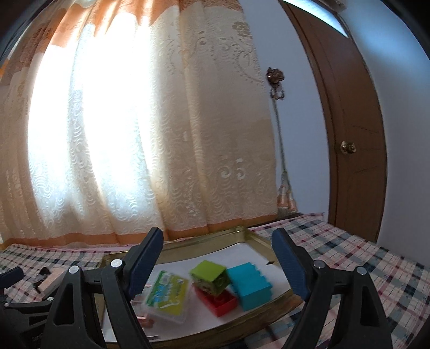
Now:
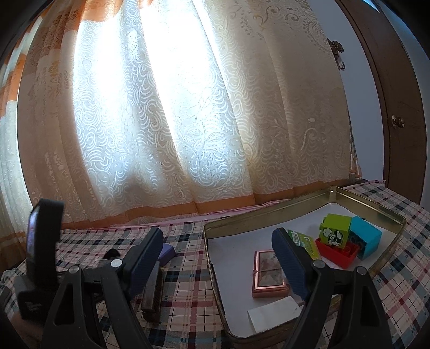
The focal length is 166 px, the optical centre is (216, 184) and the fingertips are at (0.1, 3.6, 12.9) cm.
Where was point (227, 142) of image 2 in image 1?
[136, 182]
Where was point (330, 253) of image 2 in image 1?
[204, 299]
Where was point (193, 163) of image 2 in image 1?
[110, 199]
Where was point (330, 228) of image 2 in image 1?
[196, 276]
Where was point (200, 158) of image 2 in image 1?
[114, 195]
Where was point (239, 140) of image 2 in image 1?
[147, 180]
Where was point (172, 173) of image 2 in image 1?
[93, 206]
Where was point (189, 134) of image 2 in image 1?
[107, 173]
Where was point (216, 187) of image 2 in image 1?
[130, 222]
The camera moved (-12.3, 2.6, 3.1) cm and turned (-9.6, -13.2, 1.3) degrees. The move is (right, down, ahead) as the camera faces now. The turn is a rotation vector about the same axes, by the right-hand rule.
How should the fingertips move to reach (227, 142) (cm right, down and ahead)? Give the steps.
Match in image 1: (136, 182)
Lens distortion: too large to triangulate
Depth ≈ 34.2 cm
Right of the camera ≈ 2.3 cm
Down from the camera ≈ -8.9 cm
From the fingertips = (right, down, depth) - fingertips = (2.3, -8.9, 34.2) - (0.1, 3.6, 12.9) = (2.2, -12.5, 21.3) cm
If I closed now, would that point be between the fingertips? no
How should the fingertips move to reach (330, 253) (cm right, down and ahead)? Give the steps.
Match in image 1: (204, 299)
Lens distortion: too large to triangulate
Depth ≈ 16.9 cm
Right of the camera ≈ 15.2 cm
Down from the camera ≈ 9.3 cm
From the fingertips = (right, down, depth) - fingertips = (15.2, 9.3, 16.9) - (0.1, 3.6, 12.9) = (15.1, 5.7, 4.0) cm
If I closed now, would that point be between the fingertips? no
